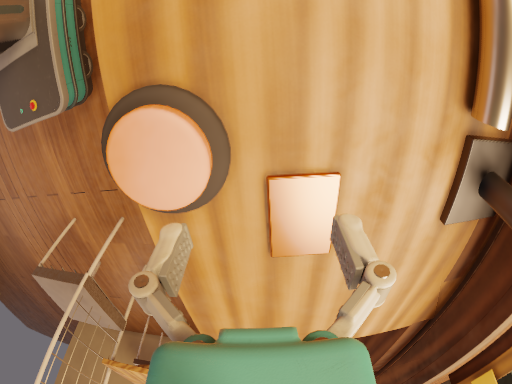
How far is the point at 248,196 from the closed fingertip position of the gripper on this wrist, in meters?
0.087

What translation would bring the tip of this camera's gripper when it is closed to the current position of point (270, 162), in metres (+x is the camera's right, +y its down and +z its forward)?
(0.009, -0.041, 0.068)

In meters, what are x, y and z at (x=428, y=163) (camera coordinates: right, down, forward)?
(0.156, -0.026, 0.184)

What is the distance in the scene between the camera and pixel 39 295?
206.8 centimetres

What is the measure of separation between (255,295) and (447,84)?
0.299 m

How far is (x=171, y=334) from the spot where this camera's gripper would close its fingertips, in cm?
6.5

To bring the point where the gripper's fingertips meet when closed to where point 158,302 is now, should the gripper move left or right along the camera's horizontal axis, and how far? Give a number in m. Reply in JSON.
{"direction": "left", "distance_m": 0.037}

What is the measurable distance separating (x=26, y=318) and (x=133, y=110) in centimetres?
567.4

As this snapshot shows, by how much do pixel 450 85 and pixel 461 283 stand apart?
347 mm

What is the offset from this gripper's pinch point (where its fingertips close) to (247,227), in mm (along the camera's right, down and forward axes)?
(-10, 13, 103)

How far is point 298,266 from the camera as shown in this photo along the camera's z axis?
9.90 inches

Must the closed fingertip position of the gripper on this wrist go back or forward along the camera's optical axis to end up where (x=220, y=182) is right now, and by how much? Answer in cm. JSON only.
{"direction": "forward", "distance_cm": 6.8}

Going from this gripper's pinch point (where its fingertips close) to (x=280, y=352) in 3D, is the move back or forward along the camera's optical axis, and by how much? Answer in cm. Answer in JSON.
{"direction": "back", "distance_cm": 6.9}

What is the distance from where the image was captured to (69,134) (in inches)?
40.24

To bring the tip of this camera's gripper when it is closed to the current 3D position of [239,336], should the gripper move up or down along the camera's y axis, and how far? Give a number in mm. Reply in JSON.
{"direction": "down", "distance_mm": 19}

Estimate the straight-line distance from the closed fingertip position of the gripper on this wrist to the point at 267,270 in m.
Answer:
0.151

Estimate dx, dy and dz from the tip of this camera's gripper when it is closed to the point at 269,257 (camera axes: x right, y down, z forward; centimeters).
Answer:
(1.2, 4.8, 12.5)

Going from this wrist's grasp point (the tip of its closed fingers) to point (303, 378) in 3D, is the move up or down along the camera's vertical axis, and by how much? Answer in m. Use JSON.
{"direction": "down", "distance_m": 0.022}

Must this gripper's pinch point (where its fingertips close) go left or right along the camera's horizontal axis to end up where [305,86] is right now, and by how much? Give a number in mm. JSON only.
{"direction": "right", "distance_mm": 32}

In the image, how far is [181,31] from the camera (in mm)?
134
